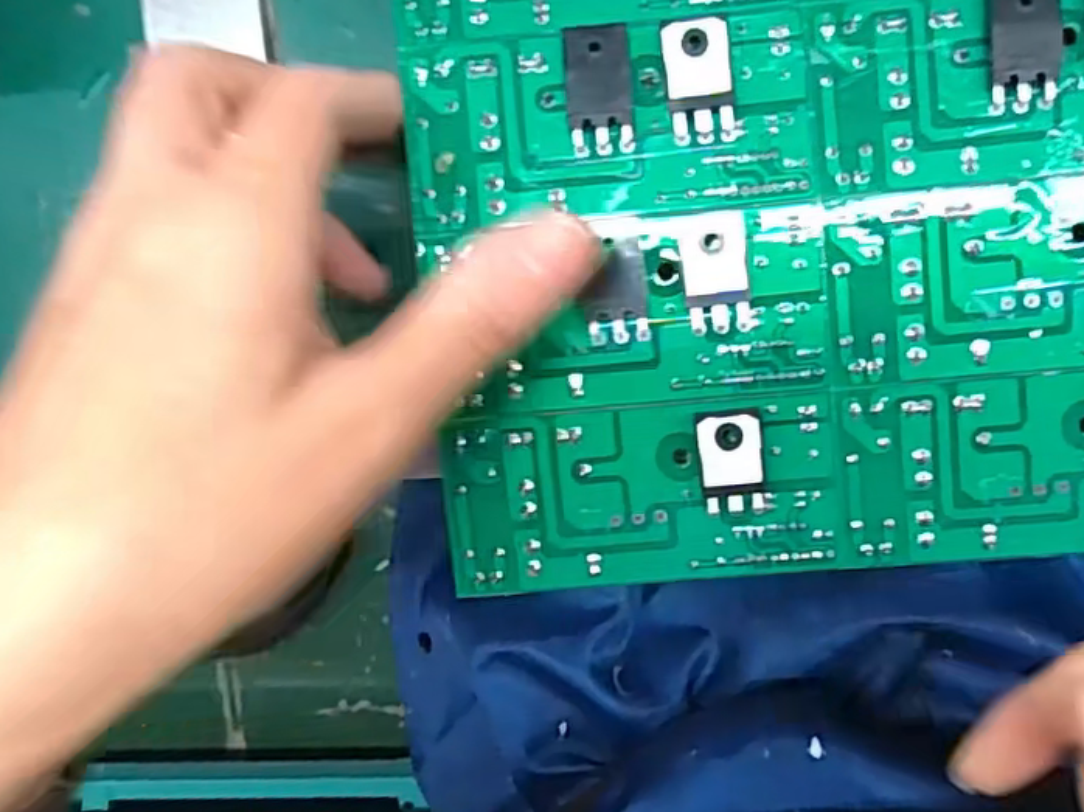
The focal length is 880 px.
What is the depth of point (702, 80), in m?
0.20
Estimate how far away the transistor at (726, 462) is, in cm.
20.7
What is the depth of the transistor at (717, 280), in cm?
20.2
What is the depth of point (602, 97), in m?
0.20
